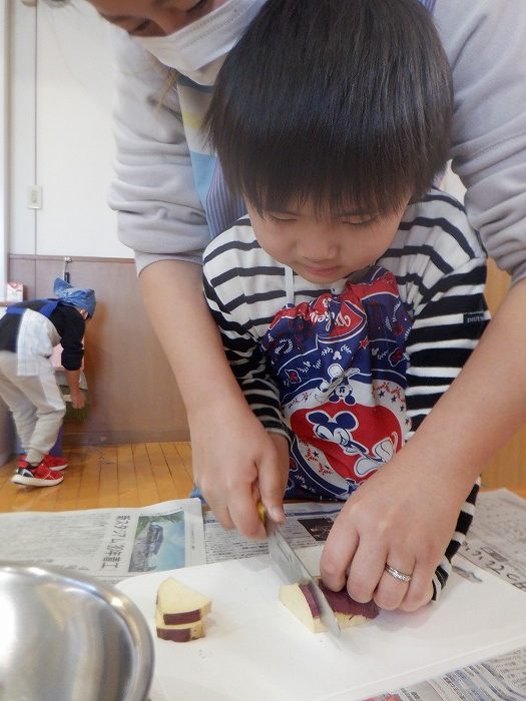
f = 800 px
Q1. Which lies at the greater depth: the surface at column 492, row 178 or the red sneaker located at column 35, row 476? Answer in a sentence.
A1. That's the red sneaker located at column 35, row 476.

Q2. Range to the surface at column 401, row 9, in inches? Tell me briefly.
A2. Close to 36.9 inches.

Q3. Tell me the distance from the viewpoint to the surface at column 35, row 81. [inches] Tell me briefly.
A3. Close to 136.1 inches.

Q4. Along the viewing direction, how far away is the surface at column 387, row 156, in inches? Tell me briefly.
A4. Estimated at 36.4 inches.

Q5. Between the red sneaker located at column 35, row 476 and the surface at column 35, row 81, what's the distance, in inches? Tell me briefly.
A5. Roughly 67.4 inches in a straight line.

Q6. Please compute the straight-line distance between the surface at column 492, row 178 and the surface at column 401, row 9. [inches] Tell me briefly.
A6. 10.3 inches

